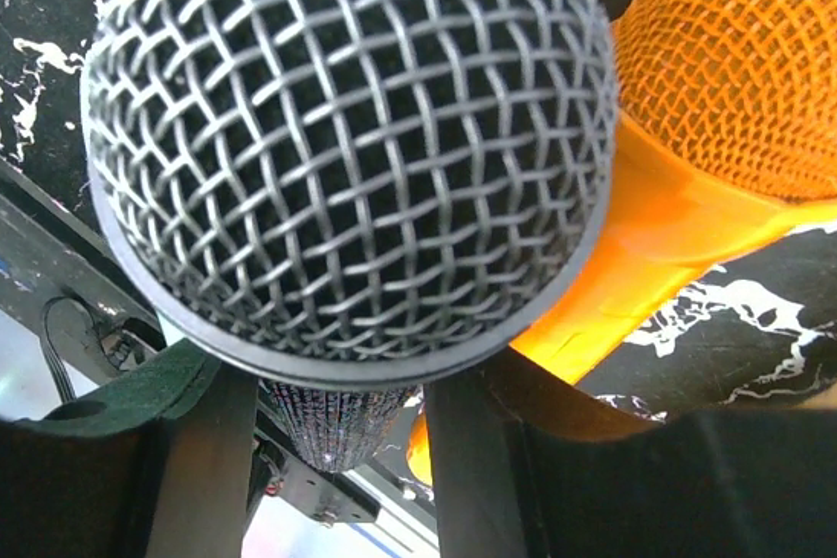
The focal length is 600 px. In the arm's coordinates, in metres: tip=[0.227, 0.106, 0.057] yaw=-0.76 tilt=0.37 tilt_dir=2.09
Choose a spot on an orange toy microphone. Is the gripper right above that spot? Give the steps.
Orange toy microphone: at (727, 37)
Going straight down, the gripper lands at: (398, 186)
Error right in the picture ≈ 0.055 m
Error up in the picture ≈ 0.080 m
Picture right, in the arm's axes = (cos(yaw), sin(yaw)) = (cos(-0.76), sin(-0.76)) = (0.725, -0.689)
Picture up, in the arm's axes = (-sin(yaw), cos(yaw)) = (0.689, 0.725)
Move = error right × picture right + error up × picture up = 0.055 × (0.725, -0.689) + 0.080 × (0.689, 0.725) = (0.095, 0.020) m
Goal = tip + move = (0.227, 0.106) + (0.095, 0.020) = (0.322, 0.126) m
Length of the move = √(0.095² + 0.020²) = 0.097 m
Lined up (within 0.02 m)? 0.097 ≥ 0.02, so no
